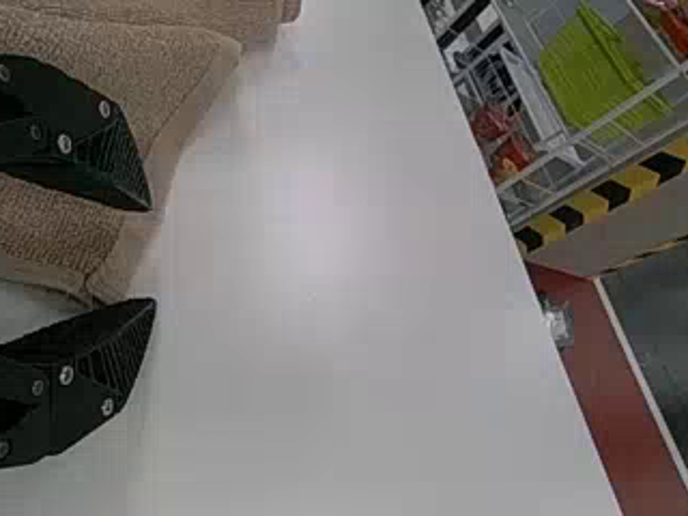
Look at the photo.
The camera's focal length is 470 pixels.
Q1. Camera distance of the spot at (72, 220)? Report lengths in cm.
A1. 18.7

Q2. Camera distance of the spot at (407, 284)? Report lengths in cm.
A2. 31.4

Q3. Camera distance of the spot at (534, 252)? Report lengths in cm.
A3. 221.6

